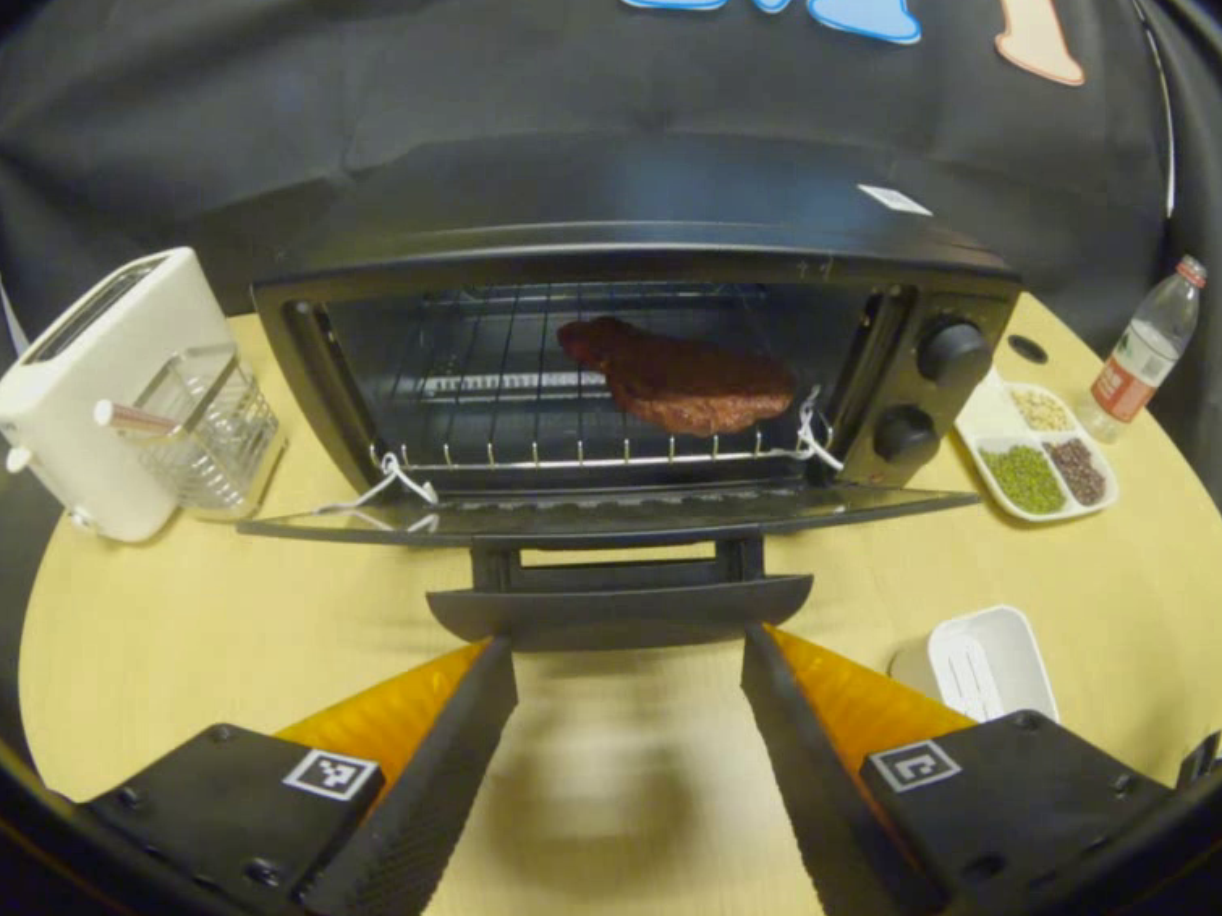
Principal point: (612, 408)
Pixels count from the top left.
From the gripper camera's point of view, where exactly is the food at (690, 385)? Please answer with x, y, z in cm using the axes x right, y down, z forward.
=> [3.5, -1.4, 24.7]
